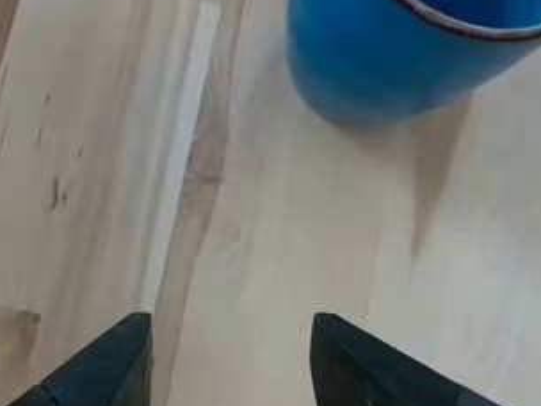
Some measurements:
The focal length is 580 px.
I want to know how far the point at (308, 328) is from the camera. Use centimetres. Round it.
~24 centimetres.
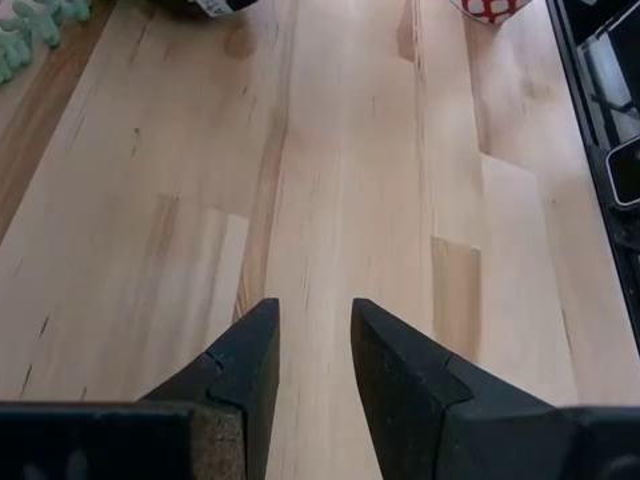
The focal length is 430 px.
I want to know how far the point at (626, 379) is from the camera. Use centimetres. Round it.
~24 centimetres.
